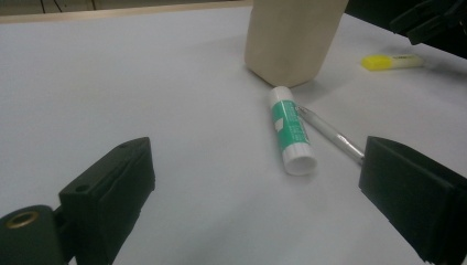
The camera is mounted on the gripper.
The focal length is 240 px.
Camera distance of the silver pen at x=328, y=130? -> Maybe 23.3 cm.
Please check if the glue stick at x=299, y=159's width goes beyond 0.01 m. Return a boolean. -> true
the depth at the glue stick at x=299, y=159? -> 18.3 cm, roughly.
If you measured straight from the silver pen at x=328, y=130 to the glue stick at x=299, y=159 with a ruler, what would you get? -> That's roughly 6.9 cm.
